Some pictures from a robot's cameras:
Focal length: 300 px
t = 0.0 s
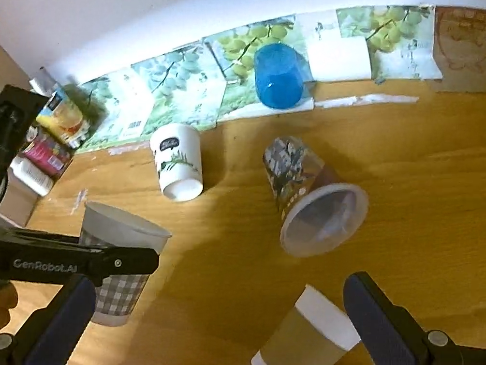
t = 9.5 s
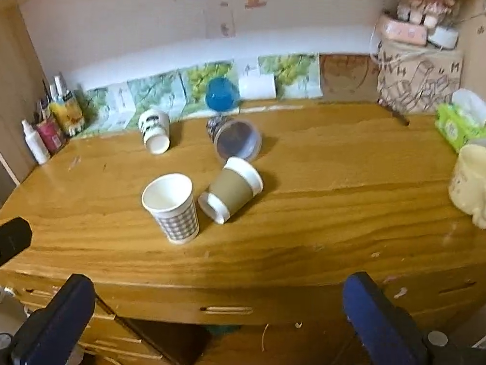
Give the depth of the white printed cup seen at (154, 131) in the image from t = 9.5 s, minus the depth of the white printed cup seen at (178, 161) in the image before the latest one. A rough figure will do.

9in

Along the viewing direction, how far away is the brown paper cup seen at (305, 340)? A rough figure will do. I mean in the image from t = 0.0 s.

8in

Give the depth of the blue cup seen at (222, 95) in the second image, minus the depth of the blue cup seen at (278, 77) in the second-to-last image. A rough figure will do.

12in

